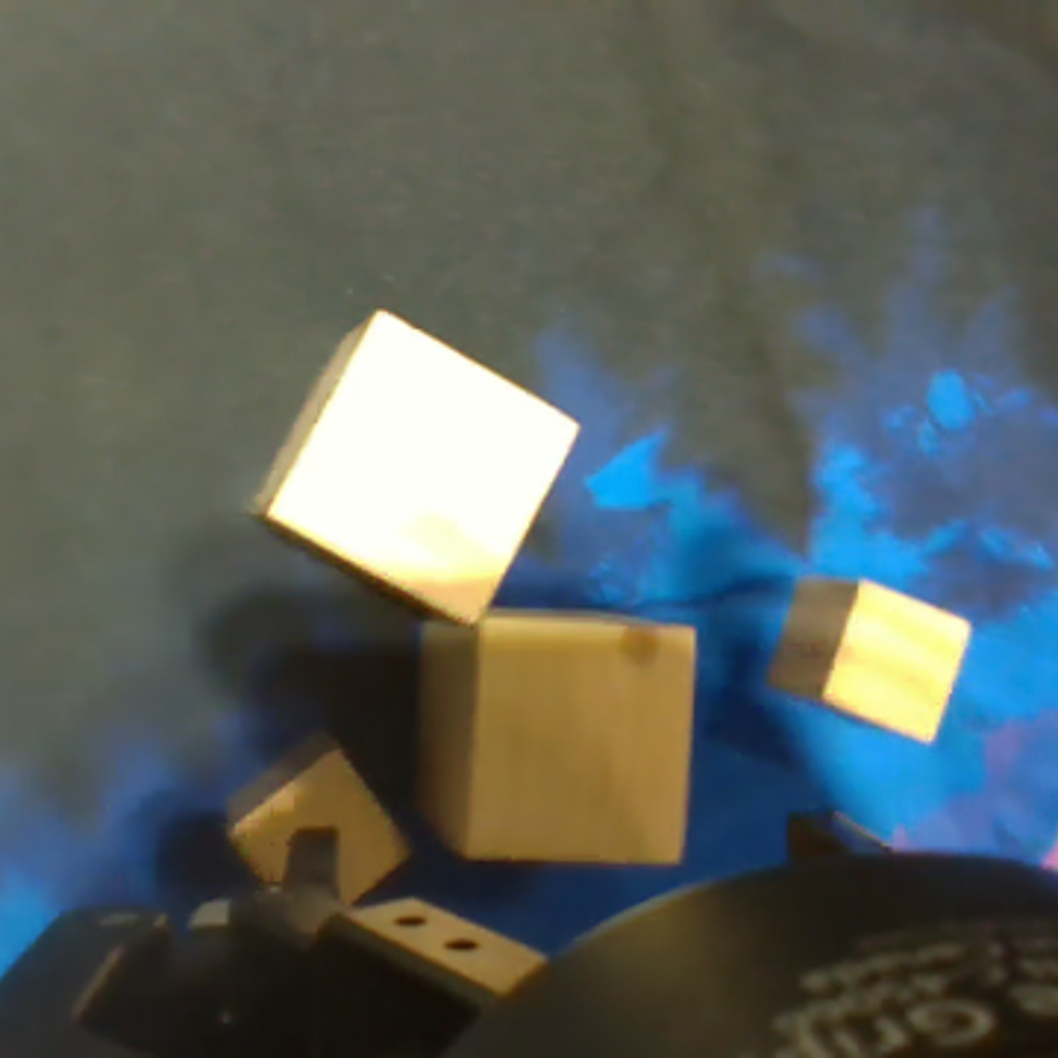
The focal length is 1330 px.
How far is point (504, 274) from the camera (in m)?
0.33
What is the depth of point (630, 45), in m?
0.34
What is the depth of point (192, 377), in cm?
31.7
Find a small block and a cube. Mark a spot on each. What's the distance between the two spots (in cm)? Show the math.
Small block: at (307, 794), depth ≈ 29.3 cm
Cube: at (868, 659), depth ≈ 31.4 cm
Offset across the image ≈ 13.5 cm
Depth offset = 31.4 - 29.3 = 2.1 cm
Total distance = √(offset across the image² + depth offset²) = √(13.5² + 2.1²) = 13.7 cm
